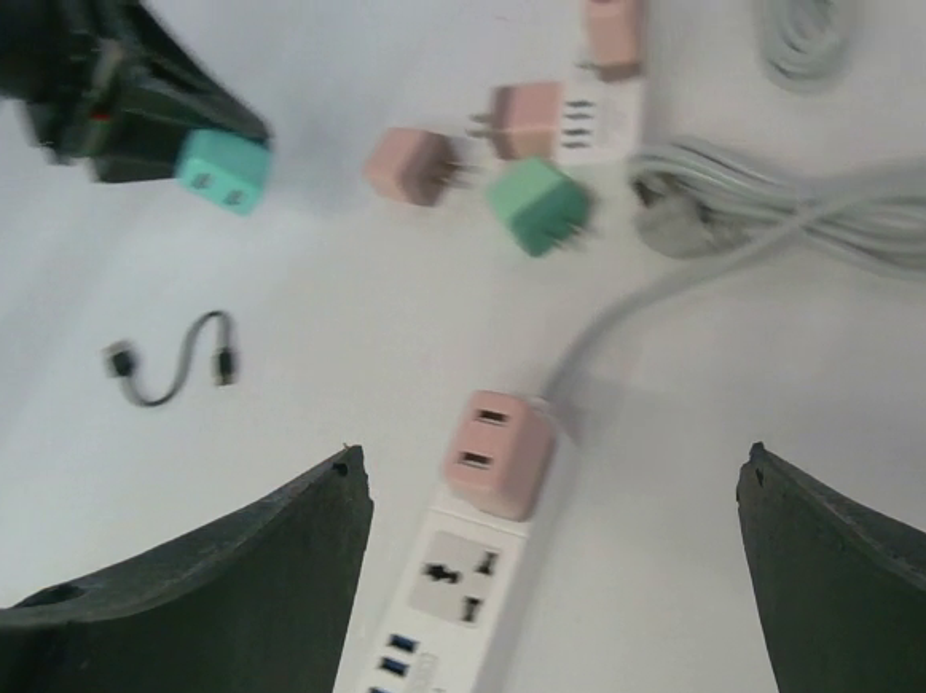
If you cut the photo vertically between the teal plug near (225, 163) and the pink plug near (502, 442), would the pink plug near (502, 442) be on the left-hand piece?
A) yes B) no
B
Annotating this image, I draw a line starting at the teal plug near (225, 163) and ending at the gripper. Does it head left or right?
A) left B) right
B
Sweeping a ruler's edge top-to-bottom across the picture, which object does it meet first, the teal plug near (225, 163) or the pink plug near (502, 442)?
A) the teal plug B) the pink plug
A
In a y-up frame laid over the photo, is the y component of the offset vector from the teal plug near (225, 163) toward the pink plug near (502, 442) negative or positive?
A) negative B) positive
A
